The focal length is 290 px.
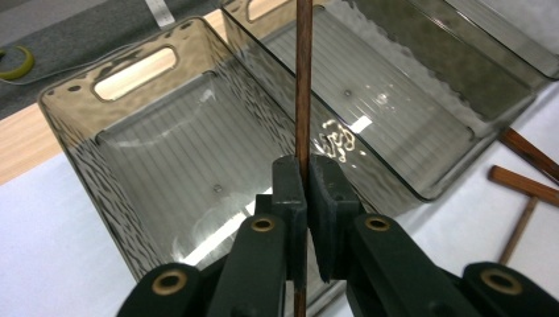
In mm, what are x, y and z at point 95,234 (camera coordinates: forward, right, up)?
(262, -170, -70)

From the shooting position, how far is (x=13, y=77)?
1136mm

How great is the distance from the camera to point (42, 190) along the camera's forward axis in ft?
0.905

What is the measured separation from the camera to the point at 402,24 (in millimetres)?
305

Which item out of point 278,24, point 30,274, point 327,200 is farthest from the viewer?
point 278,24

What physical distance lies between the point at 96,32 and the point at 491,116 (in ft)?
4.857

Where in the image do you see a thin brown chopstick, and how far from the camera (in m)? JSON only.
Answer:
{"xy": [302, 79], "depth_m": 0.091}

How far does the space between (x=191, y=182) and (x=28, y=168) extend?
0.599ft

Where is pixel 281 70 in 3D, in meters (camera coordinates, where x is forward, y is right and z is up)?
(0.256, 0.002, 0.079)

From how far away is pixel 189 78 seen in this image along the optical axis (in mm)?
323

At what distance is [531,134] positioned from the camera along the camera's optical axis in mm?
316

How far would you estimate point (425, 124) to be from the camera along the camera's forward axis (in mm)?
314

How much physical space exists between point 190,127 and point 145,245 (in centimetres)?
12.6

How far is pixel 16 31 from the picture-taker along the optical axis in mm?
1231

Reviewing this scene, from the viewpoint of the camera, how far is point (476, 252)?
0.868 ft

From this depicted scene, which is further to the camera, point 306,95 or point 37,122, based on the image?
point 37,122

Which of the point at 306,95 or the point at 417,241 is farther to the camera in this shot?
the point at 417,241

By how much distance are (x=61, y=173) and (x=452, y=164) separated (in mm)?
398
